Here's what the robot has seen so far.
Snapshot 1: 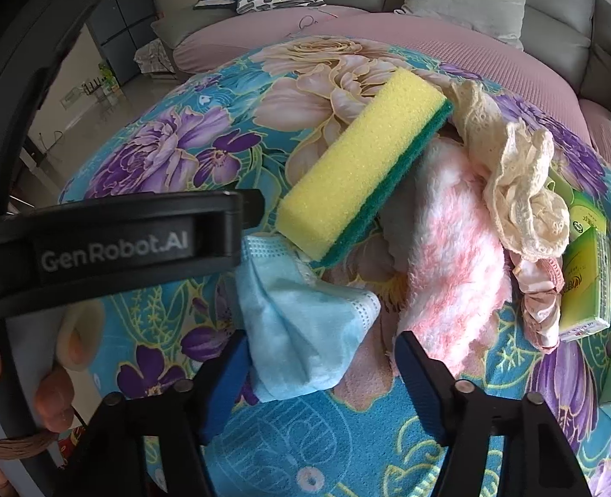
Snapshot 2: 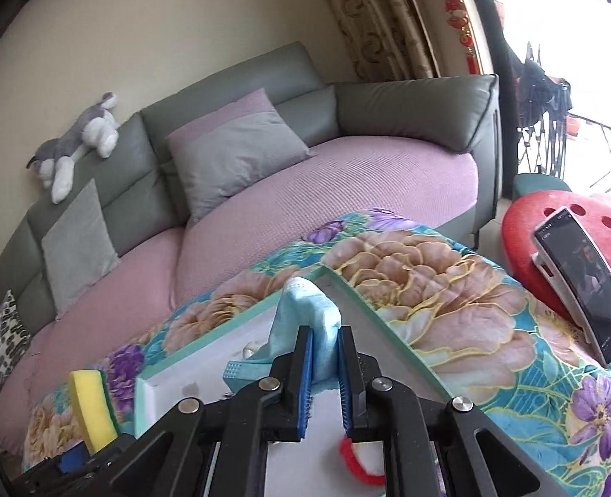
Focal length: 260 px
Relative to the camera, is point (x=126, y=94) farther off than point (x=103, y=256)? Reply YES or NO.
YES
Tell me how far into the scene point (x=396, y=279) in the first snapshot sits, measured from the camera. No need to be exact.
About 14 cm
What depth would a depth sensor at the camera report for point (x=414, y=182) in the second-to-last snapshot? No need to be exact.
About 12 cm
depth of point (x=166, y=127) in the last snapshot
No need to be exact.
About 86 cm
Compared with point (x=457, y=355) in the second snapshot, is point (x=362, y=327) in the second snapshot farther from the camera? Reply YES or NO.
YES
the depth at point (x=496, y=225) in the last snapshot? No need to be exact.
About 77 cm
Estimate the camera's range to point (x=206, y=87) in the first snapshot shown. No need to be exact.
About 31 cm
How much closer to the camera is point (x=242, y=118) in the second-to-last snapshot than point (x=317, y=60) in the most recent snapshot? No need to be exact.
93 cm
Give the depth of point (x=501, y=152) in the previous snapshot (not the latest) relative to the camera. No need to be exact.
About 8 cm
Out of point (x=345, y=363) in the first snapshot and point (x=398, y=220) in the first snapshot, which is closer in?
Point (x=345, y=363) in the first snapshot
